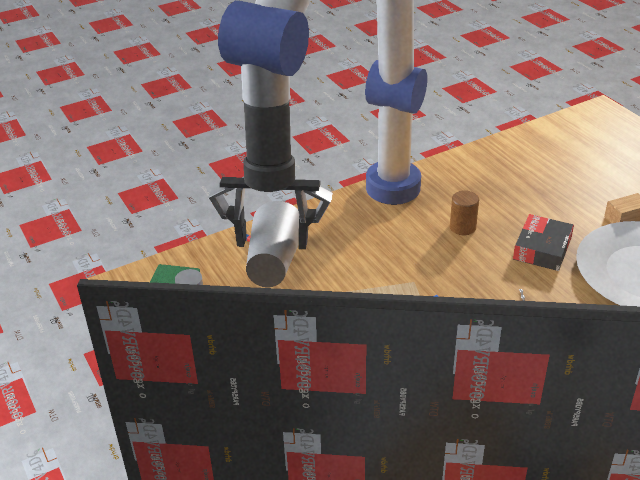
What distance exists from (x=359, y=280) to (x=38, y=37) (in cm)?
260.6

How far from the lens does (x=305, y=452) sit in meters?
0.801

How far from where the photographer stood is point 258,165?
40.53 inches

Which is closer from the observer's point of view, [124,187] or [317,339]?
[317,339]

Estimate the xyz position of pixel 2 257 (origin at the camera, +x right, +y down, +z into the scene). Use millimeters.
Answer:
(-871, 48, 2449)

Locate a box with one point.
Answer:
[543, 242]

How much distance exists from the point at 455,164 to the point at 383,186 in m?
0.175

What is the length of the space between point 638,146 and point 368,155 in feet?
4.206

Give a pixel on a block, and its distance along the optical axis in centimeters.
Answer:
(623, 209), 139.0 centimeters

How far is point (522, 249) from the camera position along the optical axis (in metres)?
1.333

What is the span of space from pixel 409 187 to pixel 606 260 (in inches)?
12.86

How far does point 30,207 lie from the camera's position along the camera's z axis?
262.5 cm

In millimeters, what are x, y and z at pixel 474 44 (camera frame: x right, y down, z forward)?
(581, -735, 3356)

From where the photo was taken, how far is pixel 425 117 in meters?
2.959

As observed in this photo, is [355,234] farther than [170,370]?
Yes

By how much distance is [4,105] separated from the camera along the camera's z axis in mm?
3092

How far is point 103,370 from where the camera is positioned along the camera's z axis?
2.492 ft

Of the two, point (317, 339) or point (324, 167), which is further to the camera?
point (324, 167)

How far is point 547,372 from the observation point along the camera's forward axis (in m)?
0.706
